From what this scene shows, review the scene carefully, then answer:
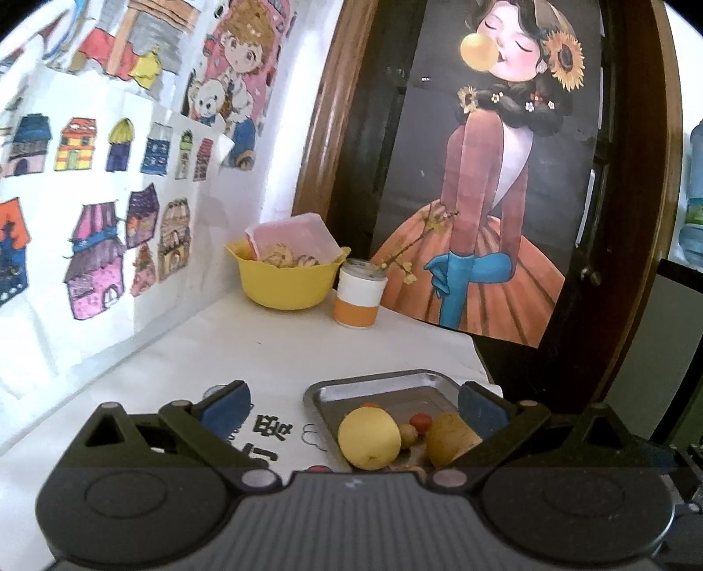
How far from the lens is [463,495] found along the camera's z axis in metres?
0.051

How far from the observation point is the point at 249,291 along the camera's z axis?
0.539 meters

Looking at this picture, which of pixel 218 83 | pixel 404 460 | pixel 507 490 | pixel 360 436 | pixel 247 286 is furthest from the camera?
pixel 247 286

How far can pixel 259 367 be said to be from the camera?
0.389 m

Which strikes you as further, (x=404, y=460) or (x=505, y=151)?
(x=505, y=151)

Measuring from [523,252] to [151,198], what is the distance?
0.885 m

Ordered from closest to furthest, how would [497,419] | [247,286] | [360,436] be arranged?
[497,419] → [360,436] → [247,286]

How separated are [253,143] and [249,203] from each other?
0.391ft

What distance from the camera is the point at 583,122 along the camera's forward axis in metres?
0.679

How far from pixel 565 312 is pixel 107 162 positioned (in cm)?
110.9

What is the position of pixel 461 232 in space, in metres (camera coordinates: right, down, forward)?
(0.291, -0.198, 0.837)

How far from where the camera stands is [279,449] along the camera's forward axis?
0.272 meters

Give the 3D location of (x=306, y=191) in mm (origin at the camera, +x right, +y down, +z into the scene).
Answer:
(-99, -233, 638)

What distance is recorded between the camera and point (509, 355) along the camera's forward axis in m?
0.933

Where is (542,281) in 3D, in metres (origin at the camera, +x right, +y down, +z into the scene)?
(0.559, -0.069, 0.847)

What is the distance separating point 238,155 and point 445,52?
669 millimetres

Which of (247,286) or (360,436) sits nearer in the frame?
(360,436)

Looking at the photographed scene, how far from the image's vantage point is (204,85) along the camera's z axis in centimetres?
32.0

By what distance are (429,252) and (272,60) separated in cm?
62.0

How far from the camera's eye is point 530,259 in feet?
2.734

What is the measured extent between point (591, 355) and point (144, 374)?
1052 mm

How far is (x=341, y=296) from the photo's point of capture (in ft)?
1.829
